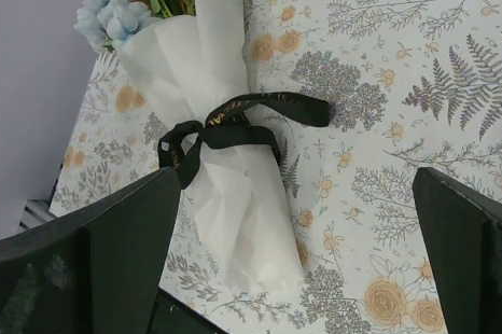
relative to the black ribbon at column 227, row 128, is the white paper at column 184, row 60 down or up in the photo up
Is the white paper at column 184, row 60 to be moved right or left in the image to line up with the gripper, which stays still? right
Does moving the gripper forward 4in result in the fingertips passing the black ribbon at column 227, row 128? (yes/no) no
Holding the gripper in place, does the black ribbon at column 227, row 128 have to shift left to align with it horizontally? (yes/no) no
